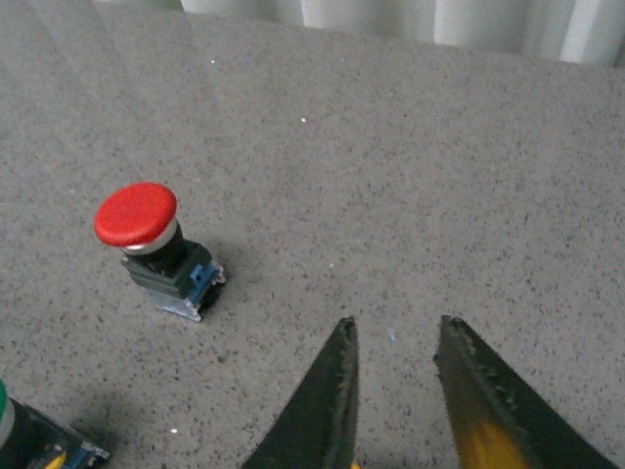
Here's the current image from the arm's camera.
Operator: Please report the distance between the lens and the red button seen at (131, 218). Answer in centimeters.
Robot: 22.0 centimeters or so.
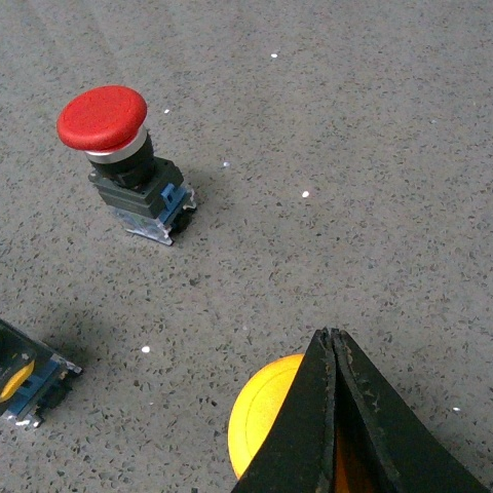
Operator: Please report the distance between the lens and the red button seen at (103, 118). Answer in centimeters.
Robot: 17.3 centimeters or so.
